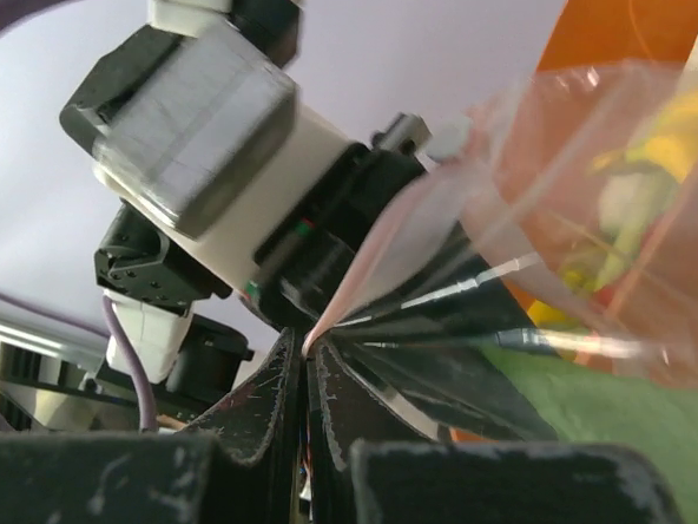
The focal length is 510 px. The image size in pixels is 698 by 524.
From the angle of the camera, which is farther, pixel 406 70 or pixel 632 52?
pixel 406 70

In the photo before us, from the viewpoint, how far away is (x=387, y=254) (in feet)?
0.462

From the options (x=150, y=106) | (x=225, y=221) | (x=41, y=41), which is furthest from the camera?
(x=41, y=41)

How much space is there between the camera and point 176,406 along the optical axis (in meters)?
0.455

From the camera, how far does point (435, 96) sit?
27.23 inches

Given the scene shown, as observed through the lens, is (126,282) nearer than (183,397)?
Yes

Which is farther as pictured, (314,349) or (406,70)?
(406,70)

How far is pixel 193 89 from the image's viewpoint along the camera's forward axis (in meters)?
0.105

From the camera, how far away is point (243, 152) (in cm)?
11.1

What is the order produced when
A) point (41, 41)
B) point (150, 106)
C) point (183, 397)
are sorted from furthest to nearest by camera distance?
point (41, 41) → point (183, 397) → point (150, 106)

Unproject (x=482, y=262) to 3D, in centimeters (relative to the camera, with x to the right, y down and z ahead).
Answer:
(3.8, 0.0, 15.0)

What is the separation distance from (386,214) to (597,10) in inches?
16.47

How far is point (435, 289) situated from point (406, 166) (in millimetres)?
37

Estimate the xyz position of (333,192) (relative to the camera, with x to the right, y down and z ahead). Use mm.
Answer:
(-5, -20, 152)

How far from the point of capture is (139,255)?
0.828ft

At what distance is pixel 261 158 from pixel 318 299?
41 mm

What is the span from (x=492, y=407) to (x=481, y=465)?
119mm

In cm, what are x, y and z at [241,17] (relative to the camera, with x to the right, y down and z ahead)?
(-2.4, -5.4, 11.1)

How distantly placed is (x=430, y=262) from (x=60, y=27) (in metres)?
0.738

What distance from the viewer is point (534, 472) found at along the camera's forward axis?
0.108 ft

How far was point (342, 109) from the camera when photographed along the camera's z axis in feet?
2.299

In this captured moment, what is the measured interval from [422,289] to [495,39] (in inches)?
24.50

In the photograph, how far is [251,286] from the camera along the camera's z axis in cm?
14.8
